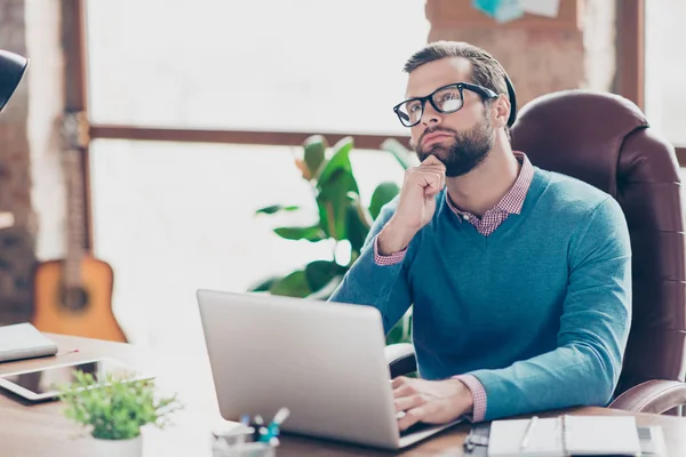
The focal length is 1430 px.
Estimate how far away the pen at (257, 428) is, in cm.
202.7
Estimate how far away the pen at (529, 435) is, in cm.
201.4
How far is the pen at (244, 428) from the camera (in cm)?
186.1
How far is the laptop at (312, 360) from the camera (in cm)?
204.1
